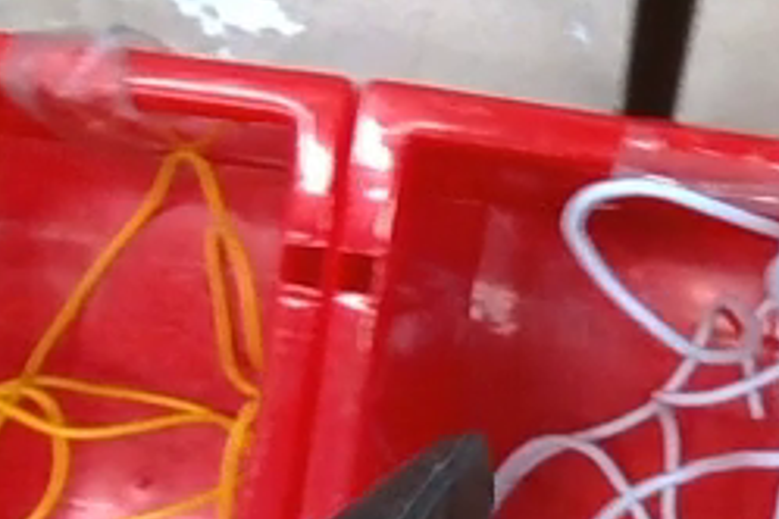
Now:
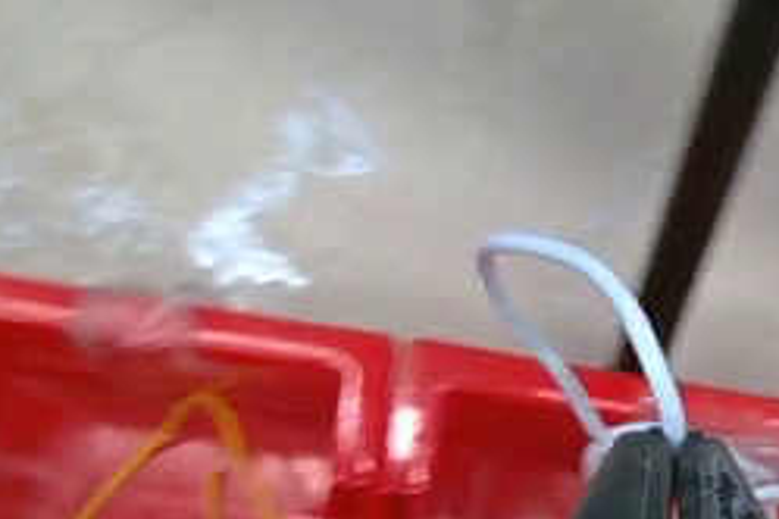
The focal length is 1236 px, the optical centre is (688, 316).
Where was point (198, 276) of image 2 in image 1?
[183, 26]
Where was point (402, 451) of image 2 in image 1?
[363, 207]
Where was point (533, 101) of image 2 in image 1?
out of view
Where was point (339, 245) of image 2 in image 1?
out of view
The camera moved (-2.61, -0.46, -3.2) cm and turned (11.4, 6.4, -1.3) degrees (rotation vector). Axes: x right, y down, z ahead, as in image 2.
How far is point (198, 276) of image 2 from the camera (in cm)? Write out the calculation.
Match in image 1: (183, 26)
Lens distortion: small
Corrected for the turn = (183, 26) rotated by (-11.4, -6.4, 1.3) degrees = (34, 256)
Shift in x = 34 - 198 = -164 px
Pixels from centre = 34 - 688 = -654 px
Depth = (focal length * move right - pixels from centre * move ahead) / shift = (1236 * (-2.61) - (-654) * (-3.2)) / (-164) = (-3225.96 - 2092.8) / (-164) = -5318.76 / (-164) = 32.4 cm
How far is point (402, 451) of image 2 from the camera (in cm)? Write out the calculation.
Match in image 1: (363, 207)
Lens distortion: small
Corrected for the turn = (363, 207) rotated by (-11.4, -6.4, 1.3) degrees = (209, 445)
Shift in x = 209 - 402 = -193 px
Pixels from centre = 209 - 688 = -479 px
Depth = (focal length * move right - pixels from centre * move ahead) / shift = (1236 * (-2.61) - (-479) * (-3.2)) / (-193) = (-3225.96 - 1532.8) / (-193) = -4758.76 / (-193) = 24.7 cm
